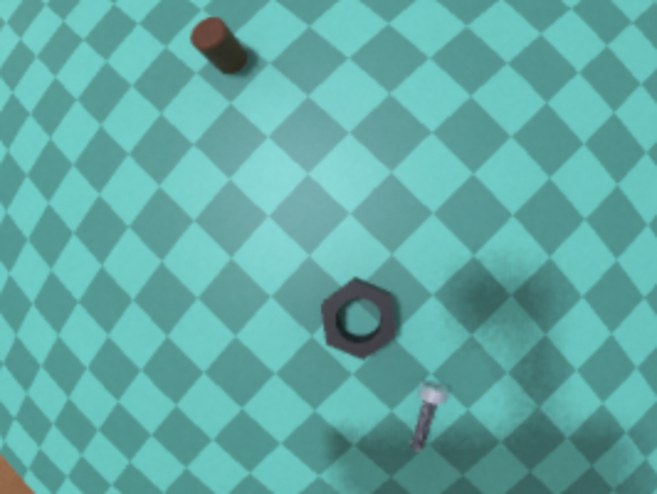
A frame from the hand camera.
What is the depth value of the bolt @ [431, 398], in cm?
I'd estimate 19.7 cm.
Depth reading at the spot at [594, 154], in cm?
Depth: 19.9 cm.
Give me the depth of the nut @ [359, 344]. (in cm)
Roughly 19.8 cm.
